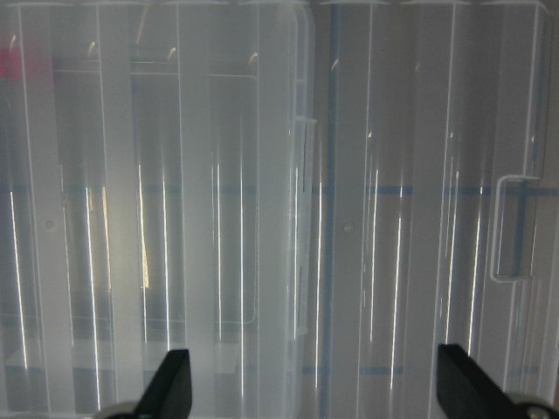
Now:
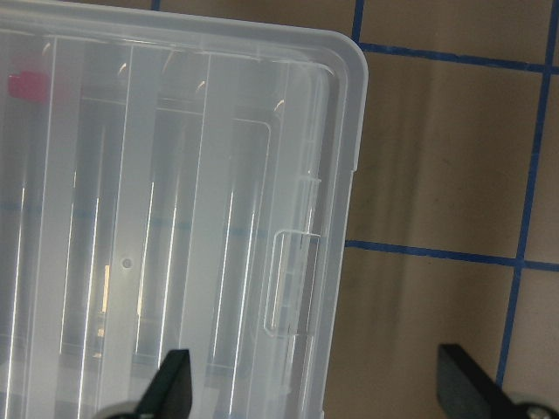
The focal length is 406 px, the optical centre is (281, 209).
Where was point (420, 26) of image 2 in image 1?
out of view
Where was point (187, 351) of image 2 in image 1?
on the gripper
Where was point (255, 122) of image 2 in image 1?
[233, 76]
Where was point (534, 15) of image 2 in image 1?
out of view
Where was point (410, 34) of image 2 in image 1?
out of view
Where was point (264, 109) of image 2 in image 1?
[240, 61]
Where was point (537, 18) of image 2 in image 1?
out of view
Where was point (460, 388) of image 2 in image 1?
on the gripper
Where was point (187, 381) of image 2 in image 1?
on the gripper
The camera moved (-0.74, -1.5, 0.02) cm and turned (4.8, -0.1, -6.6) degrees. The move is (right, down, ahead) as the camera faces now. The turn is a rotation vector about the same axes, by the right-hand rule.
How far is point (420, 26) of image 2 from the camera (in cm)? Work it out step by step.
In image 1: out of view, so can't triangulate
Depth ≈ 48.6 cm
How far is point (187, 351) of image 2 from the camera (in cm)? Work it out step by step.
In image 1: it moves with the camera, so can't triangulate
Depth ≈ 14.3 cm
